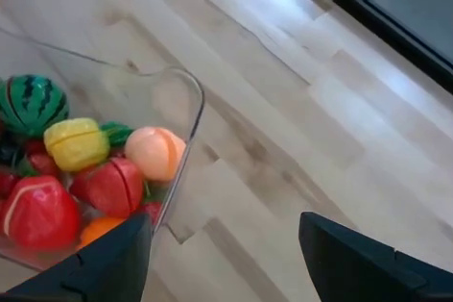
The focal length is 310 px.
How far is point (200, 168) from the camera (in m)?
0.32
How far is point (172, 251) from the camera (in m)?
0.29
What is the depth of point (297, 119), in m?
0.35
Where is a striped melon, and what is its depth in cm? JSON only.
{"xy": [32, 101], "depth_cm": 27.5}
